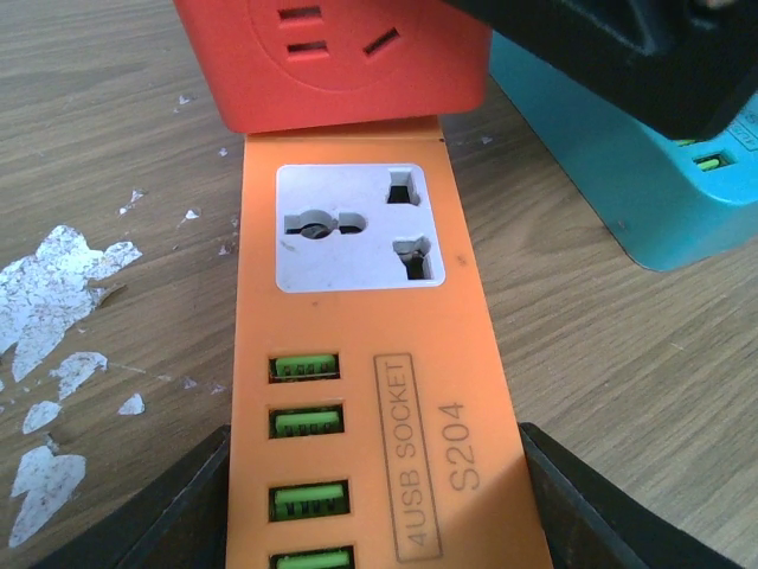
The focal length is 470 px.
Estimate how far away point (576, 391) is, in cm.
11.8
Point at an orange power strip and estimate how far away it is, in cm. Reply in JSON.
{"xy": [377, 453], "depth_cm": 7.9}
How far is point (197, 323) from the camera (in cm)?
11.7
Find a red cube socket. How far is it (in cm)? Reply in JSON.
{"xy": [286, 64], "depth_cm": 8.9}
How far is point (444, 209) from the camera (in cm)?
10.5
